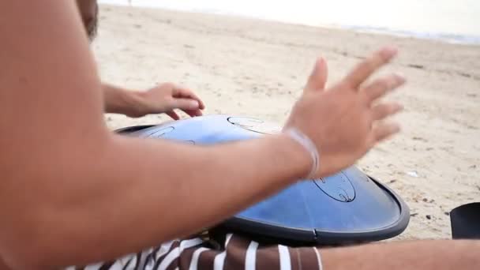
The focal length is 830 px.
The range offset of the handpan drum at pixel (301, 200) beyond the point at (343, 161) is 0.321 m.
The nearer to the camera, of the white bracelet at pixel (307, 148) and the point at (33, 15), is the point at (33, 15).
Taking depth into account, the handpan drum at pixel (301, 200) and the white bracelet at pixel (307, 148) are 0.361 m apart.
